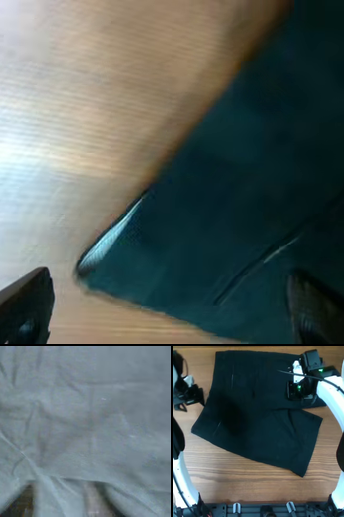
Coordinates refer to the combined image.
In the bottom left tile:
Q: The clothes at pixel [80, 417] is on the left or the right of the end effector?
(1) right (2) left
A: (1) right
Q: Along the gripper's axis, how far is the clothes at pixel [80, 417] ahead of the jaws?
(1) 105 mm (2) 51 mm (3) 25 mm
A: (1) 105 mm
